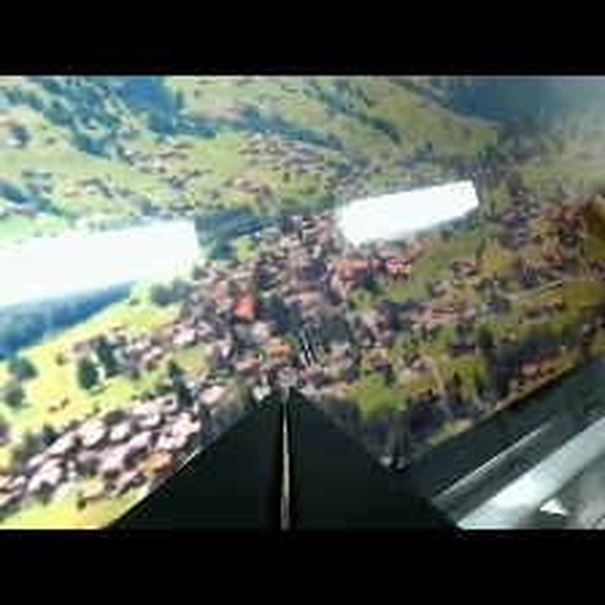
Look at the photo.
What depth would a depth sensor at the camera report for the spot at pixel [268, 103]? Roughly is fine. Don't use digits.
five hundred seventy-eight millimetres

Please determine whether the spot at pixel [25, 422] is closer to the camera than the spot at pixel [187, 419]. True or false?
true

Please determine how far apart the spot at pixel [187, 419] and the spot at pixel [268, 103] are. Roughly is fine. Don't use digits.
two hundred eighty-nine millimetres

